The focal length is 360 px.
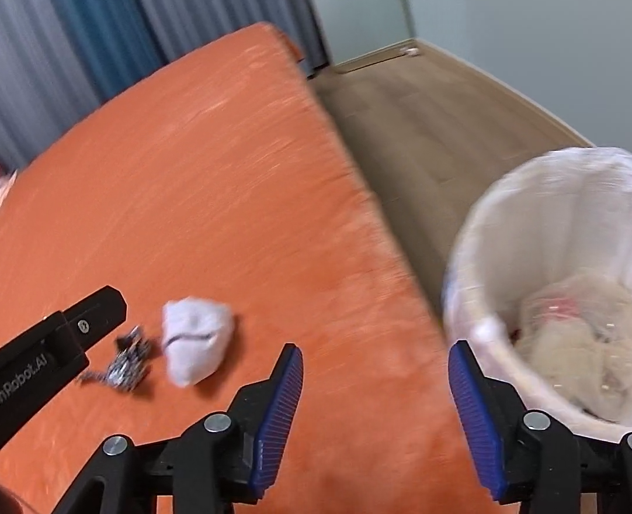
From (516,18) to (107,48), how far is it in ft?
6.193

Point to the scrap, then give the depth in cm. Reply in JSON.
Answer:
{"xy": [124, 368], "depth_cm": 27.8}

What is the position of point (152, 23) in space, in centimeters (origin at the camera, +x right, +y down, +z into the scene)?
(-88.9, -117.2, 143.3)

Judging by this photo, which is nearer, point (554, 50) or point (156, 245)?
point (156, 245)

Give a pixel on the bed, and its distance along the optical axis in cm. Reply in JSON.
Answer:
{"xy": [186, 197], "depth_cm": 46.2}

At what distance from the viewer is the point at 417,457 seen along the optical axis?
187 millimetres

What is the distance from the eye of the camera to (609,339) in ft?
0.942

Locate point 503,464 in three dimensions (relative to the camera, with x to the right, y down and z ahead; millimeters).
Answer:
(38, 44, 60)

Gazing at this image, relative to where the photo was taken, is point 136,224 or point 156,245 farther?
point 136,224

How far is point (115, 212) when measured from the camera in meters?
0.528

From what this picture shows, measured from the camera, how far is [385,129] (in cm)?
129.9

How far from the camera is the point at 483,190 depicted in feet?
3.123

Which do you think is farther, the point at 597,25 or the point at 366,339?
the point at 597,25

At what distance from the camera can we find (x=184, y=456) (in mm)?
66

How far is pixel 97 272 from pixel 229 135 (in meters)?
0.285

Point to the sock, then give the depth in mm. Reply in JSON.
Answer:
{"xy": [197, 334], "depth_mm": 256}

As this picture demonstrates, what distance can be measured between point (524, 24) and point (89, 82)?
2.054m

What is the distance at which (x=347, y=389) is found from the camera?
229 mm

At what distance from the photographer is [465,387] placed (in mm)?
91

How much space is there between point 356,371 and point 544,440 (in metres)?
0.183
